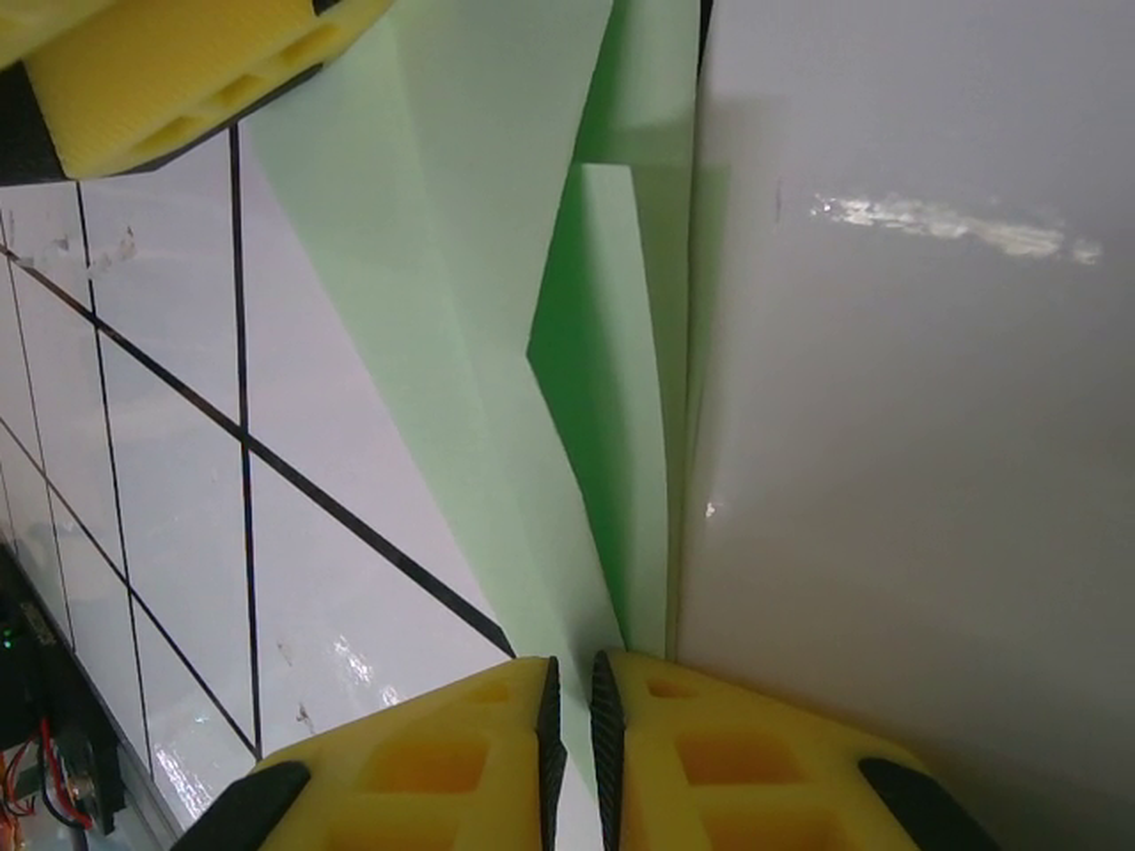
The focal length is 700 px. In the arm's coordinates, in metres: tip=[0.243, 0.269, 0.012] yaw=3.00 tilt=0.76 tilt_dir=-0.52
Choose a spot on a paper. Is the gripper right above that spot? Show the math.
Paper: pixel (461, 231)
Going straight down, the gripper lands at: (588, 687)
Offset right in the picture ~ -0.021 m
Offset up in the picture ~ 0.060 m
Picture right, in the arm's axes = (cos(yaw), sin(yaw)) = (cos(3.00), sin(3.00)) = (-0.990, 0.141)
Picture up, in the arm's axes = (-sin(yaw), cos(yaw)) = (-0.141, -0.990)
Move = offset right * picture right + offset up * picture up = -0.021 * (-0.990, 0.141) + 0.060 * (-0.141, -0.990) = (0.012, -0.062) m
Target = tip + move = (0.243, 0.269) + (0.012, -0.062) = (0.255, 0.207) m
Distance to move = sqrt(0.012**2 + (-0.062)**2) = 0.063 m
Lined up (within 0.02 m)? 0.063 >= 0.02, so no
